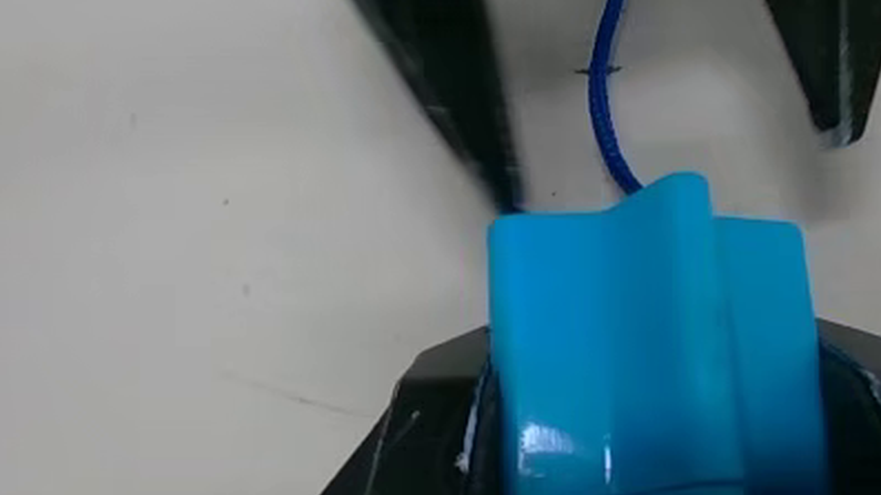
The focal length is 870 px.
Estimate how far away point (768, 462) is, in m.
0.076
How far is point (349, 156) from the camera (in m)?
0.118
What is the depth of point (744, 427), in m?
0.075
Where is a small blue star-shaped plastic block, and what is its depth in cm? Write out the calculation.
Pixel: (651, 318)
Endpoints: (493, 363), (816, 334)
Size in pixels = √((816 - 493)² + (363 - 334)²) = 324 px
True size ≈ 3.1 cm
Depth = focal length × true size / size in pixels = 870 × 3.1 / 324 = 8.3 cm
